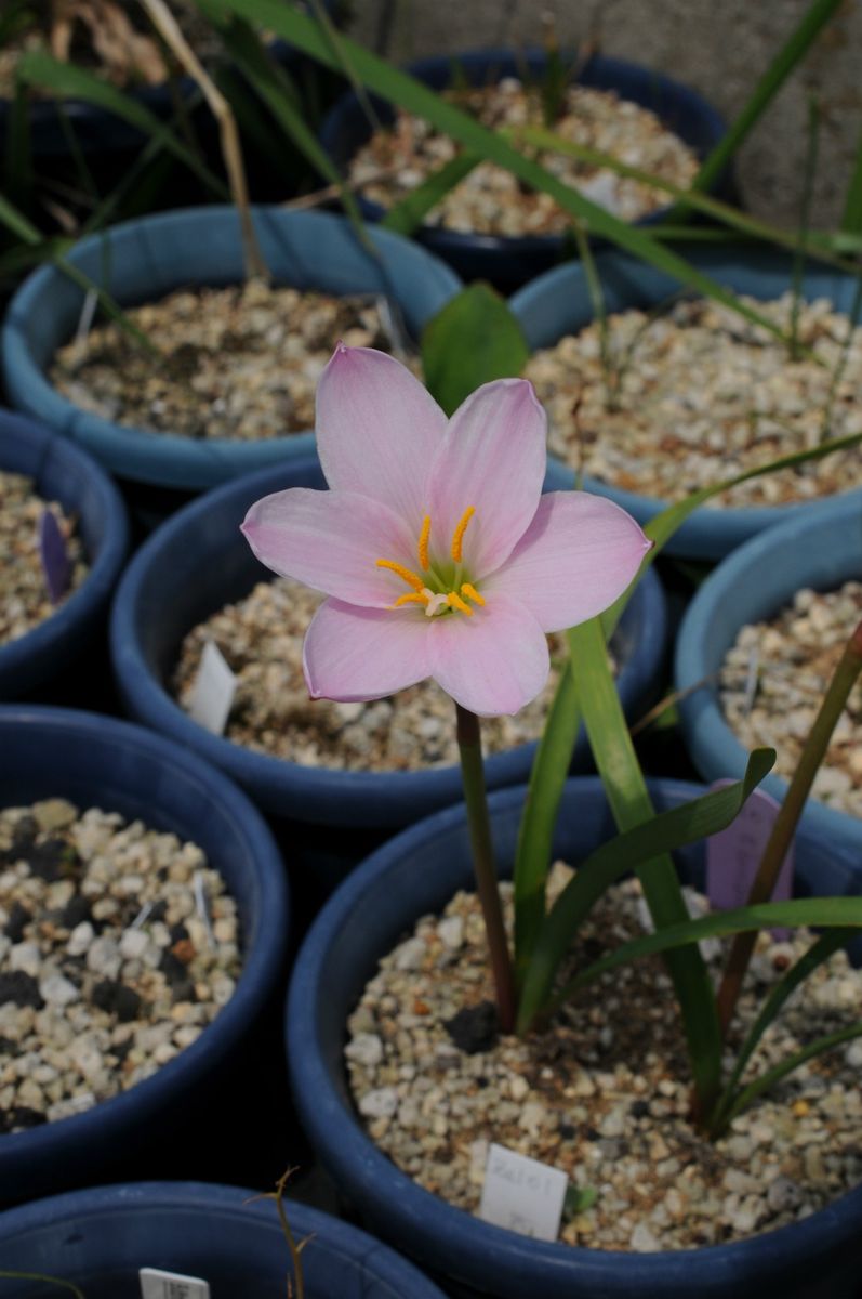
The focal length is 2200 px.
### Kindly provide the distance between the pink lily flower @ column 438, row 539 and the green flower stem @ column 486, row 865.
Looks like 7.6 cm.

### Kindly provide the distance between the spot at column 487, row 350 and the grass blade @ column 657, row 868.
Looks like 15.0 cm.

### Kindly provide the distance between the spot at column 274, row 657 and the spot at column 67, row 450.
Looks like 8.9 cm.

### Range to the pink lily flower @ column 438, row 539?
It's about 41.8 cm away.

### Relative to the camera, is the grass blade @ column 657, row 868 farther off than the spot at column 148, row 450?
No.

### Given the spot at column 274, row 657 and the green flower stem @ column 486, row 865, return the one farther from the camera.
the spot at column 274, row 657

